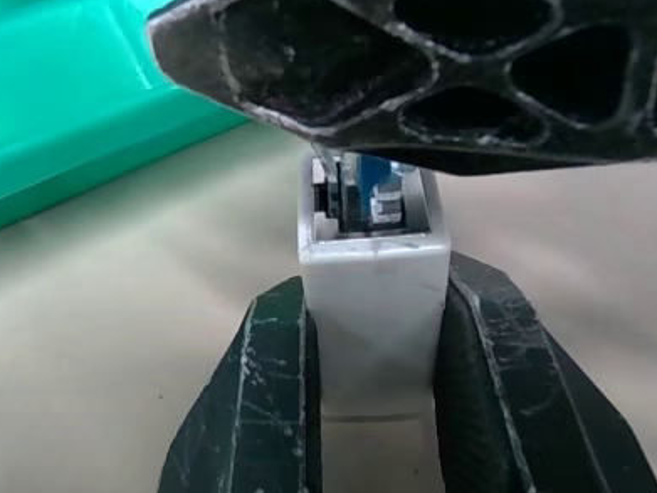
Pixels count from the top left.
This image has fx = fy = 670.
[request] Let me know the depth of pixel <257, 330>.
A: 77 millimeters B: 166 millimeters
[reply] A
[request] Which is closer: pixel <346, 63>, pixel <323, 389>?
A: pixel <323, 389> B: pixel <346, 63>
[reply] B
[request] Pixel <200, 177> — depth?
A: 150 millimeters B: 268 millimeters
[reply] A
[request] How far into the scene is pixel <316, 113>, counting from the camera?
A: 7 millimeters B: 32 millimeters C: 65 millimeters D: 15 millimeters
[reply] C
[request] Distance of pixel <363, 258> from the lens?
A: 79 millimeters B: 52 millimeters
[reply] A
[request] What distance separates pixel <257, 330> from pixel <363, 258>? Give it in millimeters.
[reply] 15 millimeters
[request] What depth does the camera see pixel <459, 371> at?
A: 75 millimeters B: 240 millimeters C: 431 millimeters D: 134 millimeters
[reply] A
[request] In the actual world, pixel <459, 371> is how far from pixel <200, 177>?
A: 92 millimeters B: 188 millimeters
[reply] A
